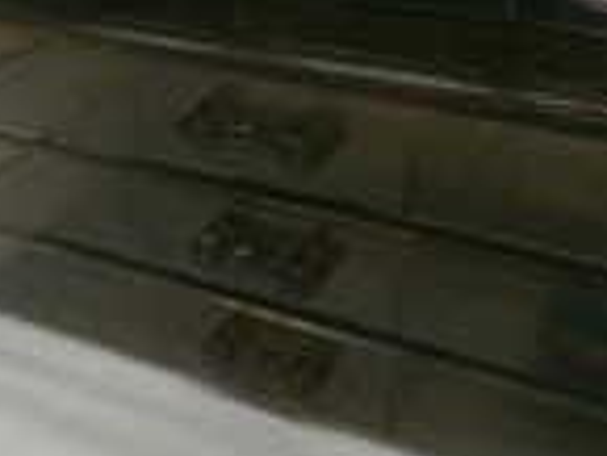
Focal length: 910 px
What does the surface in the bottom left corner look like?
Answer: A pale, whitish surface
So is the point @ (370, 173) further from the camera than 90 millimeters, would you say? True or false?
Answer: true
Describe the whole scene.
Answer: A dim, blurry close-up shows a stack of dark, see-through drawers or panels, separated by dark edges running diagonally. Three similar dark, shiny handle-like fittings sit one above another on them. A pale, whitish surface fills the bottom left corner.
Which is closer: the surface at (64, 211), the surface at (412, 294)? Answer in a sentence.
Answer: The closer one is the surface at (412, 294).
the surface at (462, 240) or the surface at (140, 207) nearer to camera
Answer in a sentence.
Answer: The surface at (462, 240) is closest.
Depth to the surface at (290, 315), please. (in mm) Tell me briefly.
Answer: Somewhere near 236 millimeters.
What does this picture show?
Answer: It shows a blurry view of a stack of dark, translucent drawer-like tiers, each with a shiny handle-like fitting on it.
